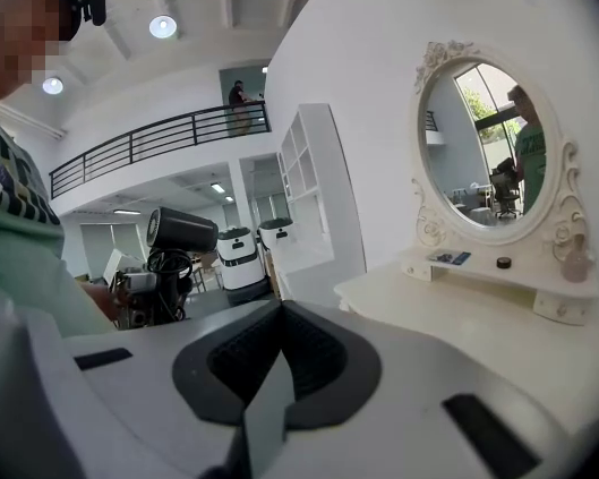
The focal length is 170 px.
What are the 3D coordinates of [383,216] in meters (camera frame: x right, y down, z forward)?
(0.500, -0.126, 0.975)

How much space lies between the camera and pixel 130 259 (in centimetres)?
24.7

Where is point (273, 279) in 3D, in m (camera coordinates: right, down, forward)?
(-0.359, 0.563, 2.384)

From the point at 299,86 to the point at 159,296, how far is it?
2.101 m

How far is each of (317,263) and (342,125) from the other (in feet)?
3.265

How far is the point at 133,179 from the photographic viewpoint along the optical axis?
248.9 centimetres

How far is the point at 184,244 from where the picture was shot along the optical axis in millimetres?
252

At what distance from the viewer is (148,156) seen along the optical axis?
252.0cm

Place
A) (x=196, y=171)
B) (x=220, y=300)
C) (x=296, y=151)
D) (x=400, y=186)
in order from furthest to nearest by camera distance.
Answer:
1. (x=196, y=171)
2. (x=220, y=300)
3. (x=296, y=151)
4. (x=400, y=186)

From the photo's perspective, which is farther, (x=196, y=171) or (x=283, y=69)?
(x=196, y=171)

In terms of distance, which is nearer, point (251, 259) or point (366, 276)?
point (366, 276)

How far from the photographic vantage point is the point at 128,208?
3867 mm

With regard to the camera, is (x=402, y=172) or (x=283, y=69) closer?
(x=402, y=172)

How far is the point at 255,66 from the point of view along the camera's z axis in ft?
9.663

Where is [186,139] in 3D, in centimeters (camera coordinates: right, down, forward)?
(-232.6, -204.2, 272.0)

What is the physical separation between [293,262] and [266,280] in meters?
1.304

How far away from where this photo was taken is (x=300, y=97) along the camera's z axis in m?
1.483

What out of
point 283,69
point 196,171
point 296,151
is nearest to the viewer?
point 296,151

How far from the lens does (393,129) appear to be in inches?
26.90

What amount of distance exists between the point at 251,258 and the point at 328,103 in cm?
213.8

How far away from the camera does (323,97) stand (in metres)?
1.122

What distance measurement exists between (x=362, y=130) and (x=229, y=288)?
8.195 ft

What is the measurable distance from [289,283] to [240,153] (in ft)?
9.287
